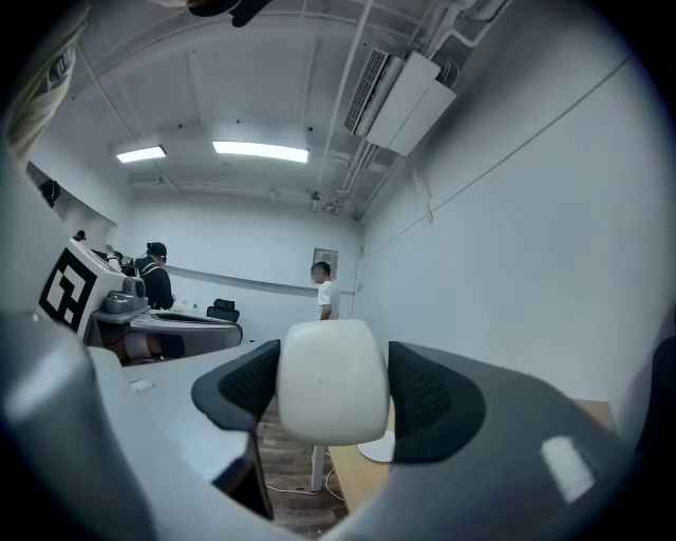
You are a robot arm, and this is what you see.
Verify: the surface at (288, 295) has smaller depth from the camera than the surface at (399, 328). (Y/N)

N

ok so the surface at (306, 168) and the surface at (471, 198), which one is further away from the camera in this shot

the surface at (306, 168)

Tell me the distance from the viewpoint to the surface at (364, 291).

2.54 m

What distance separates the surface at (277, 219) from the camera?

2.67 m

